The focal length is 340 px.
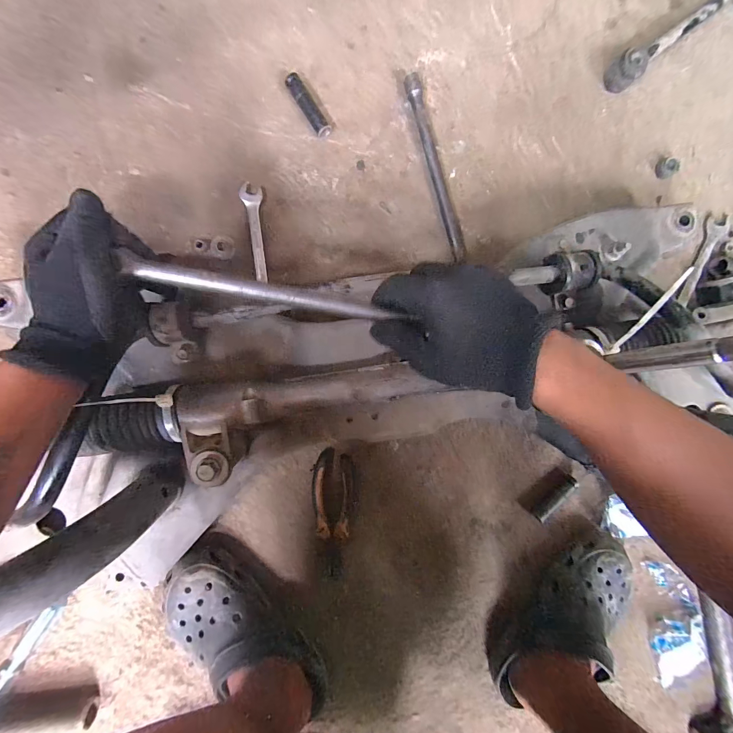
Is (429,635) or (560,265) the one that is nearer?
(560,265)

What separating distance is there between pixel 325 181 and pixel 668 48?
49.8 cm

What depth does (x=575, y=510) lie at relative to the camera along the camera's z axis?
1.591ft

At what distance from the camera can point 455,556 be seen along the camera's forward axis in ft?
1.596

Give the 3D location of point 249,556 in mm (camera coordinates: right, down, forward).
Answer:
(-156, 254, 454)

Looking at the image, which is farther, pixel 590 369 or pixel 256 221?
pixel 256 221

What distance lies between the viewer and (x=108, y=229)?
259mm

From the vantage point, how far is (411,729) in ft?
1.544

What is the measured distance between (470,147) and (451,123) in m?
0.040

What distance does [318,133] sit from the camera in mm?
432

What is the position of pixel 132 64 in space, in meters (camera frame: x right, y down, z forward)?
(-0.288, -0.371, 0.416)

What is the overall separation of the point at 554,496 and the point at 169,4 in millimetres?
812

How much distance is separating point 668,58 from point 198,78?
0.634m

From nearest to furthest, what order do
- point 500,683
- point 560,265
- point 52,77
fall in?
point 560,265
point 52,77
point 500,683

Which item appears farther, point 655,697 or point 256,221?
point 655,697

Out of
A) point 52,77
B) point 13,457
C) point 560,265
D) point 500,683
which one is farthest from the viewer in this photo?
point 500,683

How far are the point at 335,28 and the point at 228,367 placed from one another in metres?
0.455

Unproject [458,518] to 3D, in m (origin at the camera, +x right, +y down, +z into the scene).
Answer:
(0.132, 0.219, 0.488)

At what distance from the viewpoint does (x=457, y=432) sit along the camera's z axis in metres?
0.482

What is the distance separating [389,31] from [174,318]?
0.460m

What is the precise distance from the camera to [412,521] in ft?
1.591

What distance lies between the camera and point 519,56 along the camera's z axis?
18.00 inches

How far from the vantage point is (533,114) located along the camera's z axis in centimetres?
46.6
